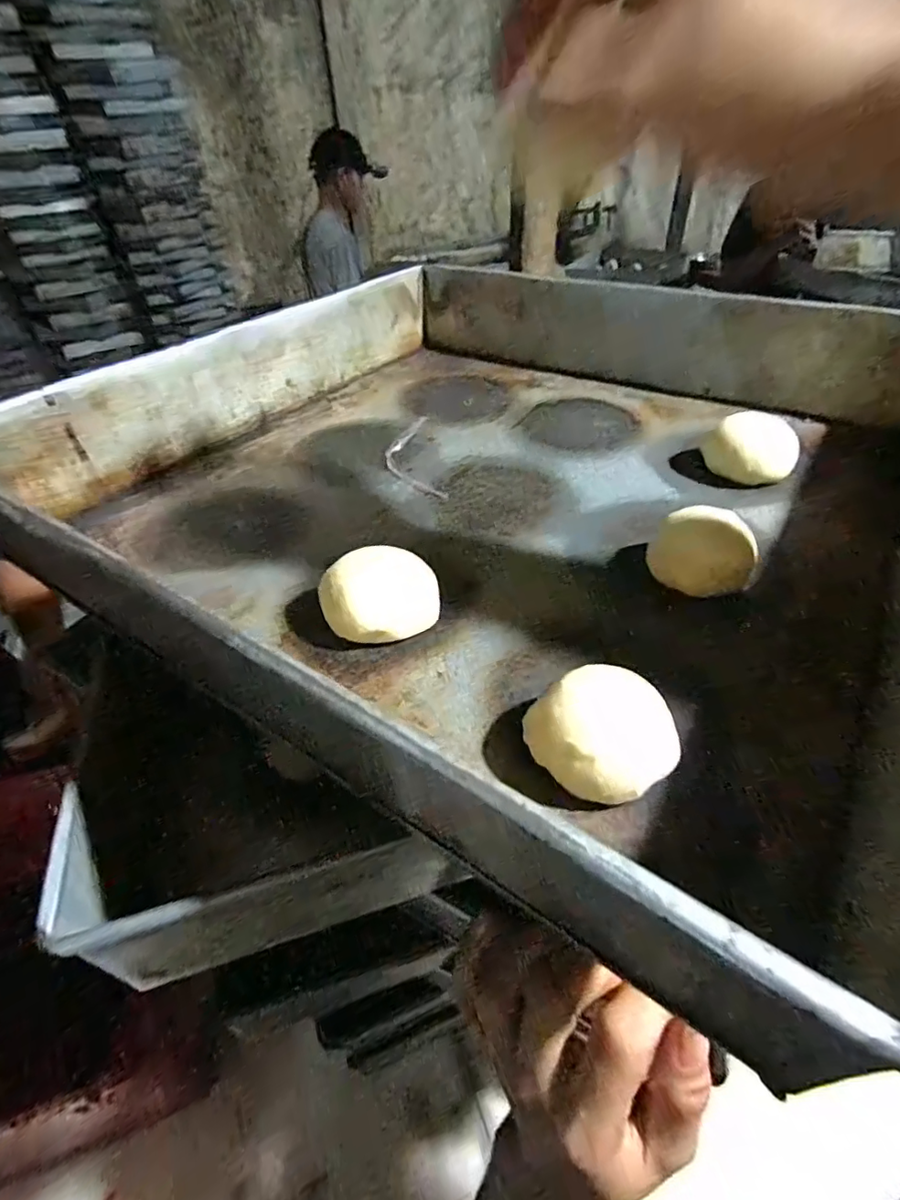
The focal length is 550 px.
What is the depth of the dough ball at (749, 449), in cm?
32.9
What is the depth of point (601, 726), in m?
0.178
